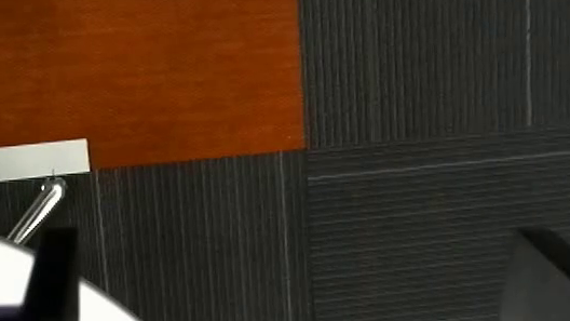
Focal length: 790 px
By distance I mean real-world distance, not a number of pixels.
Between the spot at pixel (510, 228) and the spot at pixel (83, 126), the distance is 81 cm.
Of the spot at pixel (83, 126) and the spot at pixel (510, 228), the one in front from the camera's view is the spot at pixel (83, 126).
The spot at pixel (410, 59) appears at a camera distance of 145 cm.
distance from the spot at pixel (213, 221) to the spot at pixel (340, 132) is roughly 27 cm
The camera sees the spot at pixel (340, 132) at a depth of 143 cm.
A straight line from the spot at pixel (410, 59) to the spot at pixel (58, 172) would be 64 cm long.
